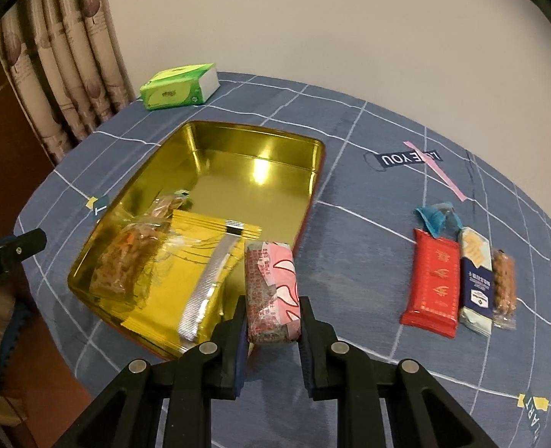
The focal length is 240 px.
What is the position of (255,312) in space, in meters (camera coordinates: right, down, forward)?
(-0.009, 0.039, 0.099)

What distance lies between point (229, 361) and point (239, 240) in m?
0.09

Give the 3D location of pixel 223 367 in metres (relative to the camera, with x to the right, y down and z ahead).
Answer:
(-0.017, 0.048, 0.067)

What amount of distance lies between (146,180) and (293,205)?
16.3 cm

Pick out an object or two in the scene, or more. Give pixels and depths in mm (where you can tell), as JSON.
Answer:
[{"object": "red bar", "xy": [432, 281], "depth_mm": 181}, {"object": "curtain", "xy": [60, 71]}, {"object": "gold tin tray", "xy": [259, 144], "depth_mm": 267}, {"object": "yellow foil packet", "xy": [183, 273], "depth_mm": 143}, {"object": "small clear nut packet", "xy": [503, 284]}, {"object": "blue wrapper", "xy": [435, 218], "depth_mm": 220}]

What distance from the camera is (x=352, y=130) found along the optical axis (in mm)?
333

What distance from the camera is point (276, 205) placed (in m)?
0.24

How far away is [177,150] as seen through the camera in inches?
10.30

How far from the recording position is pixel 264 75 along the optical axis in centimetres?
46.6

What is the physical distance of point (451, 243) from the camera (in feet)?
0.68

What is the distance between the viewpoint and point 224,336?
81 millimetres

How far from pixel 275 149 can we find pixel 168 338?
0.729 ft

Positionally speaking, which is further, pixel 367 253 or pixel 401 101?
pixel 401 101

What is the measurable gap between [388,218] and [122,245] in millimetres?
265

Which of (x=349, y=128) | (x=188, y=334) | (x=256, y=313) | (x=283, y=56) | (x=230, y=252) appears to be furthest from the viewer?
(x=283, y=56)

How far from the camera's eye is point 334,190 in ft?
0.85

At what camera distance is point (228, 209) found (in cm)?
24.2

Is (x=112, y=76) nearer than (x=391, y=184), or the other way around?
(x=391, y=184)
